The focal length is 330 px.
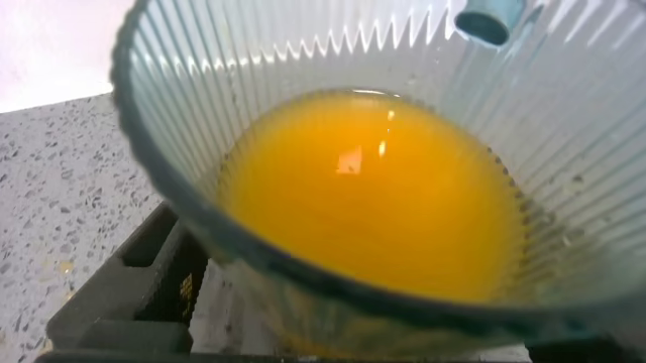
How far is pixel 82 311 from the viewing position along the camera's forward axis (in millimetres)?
65

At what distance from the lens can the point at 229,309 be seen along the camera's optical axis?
0.125m

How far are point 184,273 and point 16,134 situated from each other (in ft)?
0.513

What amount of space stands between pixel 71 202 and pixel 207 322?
0.285 feet

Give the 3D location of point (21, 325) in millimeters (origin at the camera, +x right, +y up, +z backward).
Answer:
(-108, -51, -117)

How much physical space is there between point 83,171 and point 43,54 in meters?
0.070

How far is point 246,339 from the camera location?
119mm

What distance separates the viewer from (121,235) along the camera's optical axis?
139 millimetres

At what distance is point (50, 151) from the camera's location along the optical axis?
0.532ft

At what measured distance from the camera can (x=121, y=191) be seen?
152 millimetres

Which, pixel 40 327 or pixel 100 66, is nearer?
pixel 40 327

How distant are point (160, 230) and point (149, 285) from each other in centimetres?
1.7

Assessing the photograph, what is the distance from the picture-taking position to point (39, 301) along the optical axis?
0.401 ft

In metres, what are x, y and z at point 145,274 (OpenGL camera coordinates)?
(-0.039, -0.020, -0.073)

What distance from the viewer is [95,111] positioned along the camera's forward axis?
0.180 metres

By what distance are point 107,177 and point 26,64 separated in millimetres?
80

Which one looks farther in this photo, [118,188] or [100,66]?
[100,66]

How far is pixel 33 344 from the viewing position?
11.4cm

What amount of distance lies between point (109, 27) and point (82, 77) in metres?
0.034

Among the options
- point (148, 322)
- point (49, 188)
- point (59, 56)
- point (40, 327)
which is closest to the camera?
point (148, 322)

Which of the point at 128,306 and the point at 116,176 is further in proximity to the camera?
the point at 116,176

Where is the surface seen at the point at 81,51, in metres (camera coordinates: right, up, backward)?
(-0.129, 0.072, -0.175)

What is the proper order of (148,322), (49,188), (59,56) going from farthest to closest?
1. (59,56)
2. (49,188)
3. (148,322)
